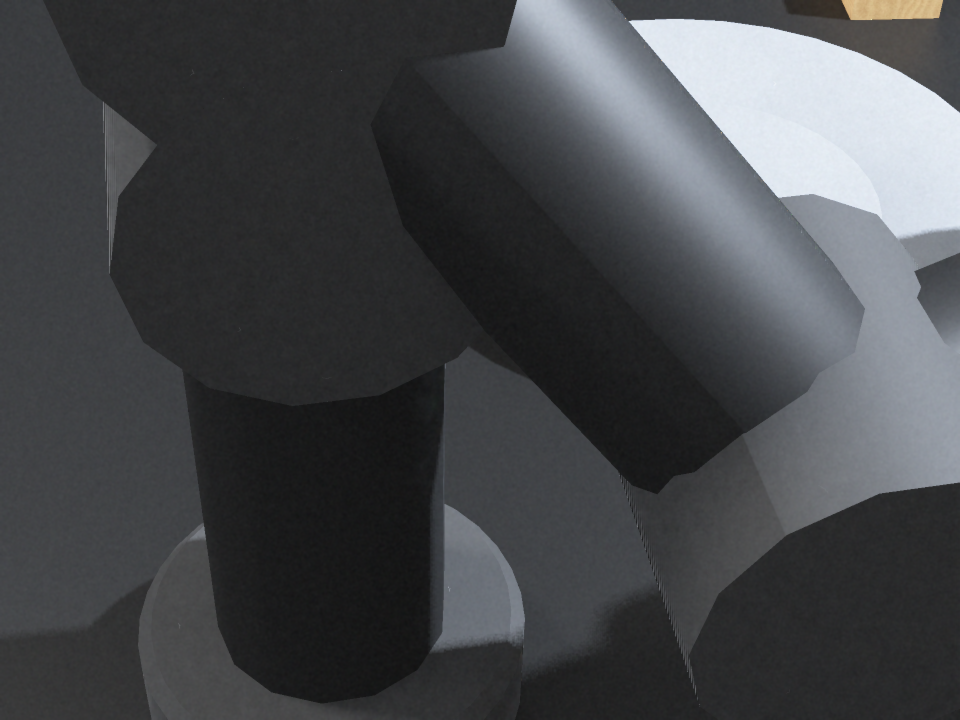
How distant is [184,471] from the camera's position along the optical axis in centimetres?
55.4

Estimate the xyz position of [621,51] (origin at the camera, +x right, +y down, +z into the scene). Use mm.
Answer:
(27, -59, 315)

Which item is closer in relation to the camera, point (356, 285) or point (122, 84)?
point (122, 84)

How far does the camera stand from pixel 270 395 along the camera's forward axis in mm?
346

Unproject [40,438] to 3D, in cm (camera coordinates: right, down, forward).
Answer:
(-15.0, 2.7, 56.4)

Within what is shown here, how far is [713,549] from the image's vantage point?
12.67 inches

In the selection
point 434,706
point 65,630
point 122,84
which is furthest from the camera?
point 65,630

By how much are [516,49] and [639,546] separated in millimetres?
263

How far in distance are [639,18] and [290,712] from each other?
0.44 metres

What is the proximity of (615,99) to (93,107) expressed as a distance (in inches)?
17.63

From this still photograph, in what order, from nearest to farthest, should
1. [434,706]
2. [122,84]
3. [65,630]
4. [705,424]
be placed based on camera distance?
[122,84] → [705,424] → [434,706] → [65,630]

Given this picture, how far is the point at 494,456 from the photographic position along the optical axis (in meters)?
0.56

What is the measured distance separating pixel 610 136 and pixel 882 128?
0.41 metres

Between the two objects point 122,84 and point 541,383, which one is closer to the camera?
point 122,84

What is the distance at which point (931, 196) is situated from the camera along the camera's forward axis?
0.66 meters

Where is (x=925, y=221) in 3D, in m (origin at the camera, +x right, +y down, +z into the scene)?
(0.174, -0.054, 0.647)

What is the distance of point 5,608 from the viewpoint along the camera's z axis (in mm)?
509

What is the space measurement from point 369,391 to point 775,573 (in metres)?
0.09

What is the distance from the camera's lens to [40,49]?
2.441 ft

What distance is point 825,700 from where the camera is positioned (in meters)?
0.35

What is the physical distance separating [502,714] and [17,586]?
0.16 metres

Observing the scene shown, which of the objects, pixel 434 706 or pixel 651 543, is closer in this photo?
pixel 651 543

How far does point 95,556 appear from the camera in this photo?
1.724 ft
